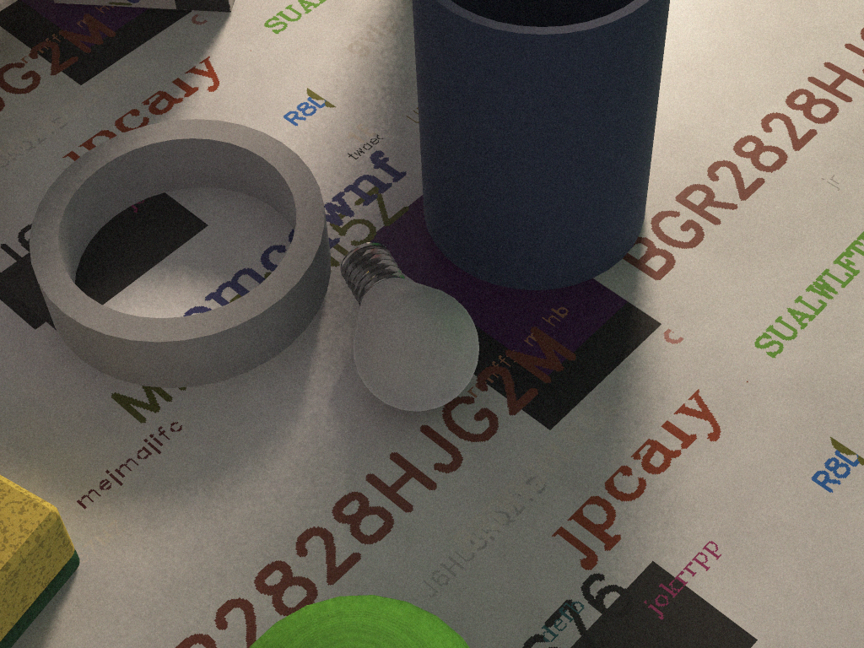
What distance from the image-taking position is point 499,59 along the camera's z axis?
417 mm

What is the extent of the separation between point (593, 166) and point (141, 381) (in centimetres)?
15.5

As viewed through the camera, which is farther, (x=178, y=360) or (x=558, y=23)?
(x=558, y=23)

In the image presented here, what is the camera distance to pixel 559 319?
48.6 cm

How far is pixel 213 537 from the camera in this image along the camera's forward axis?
0.442 meters

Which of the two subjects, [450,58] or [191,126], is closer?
[450,58]

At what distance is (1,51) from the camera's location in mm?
572

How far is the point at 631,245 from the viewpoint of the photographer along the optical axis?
19.76 inches

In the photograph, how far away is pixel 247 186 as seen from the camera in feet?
1.705

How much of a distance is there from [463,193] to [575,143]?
0.145 ft

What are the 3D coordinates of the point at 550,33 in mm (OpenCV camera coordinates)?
(32, -78, 407)

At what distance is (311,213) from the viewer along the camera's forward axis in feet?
1.591

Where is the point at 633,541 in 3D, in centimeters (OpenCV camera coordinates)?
(5.8, 6.2, 43.6)

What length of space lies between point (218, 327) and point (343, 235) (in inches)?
2.76

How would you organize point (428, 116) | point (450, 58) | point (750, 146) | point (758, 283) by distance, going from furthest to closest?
point (750, 146) → point (758, 283) → point (428, 116) → point (450, 58)

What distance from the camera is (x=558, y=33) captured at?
1.335 feet

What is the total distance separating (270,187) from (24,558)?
0.159 m

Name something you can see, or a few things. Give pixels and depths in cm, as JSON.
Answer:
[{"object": "bulb", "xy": [407, 334], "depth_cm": 43.9}]
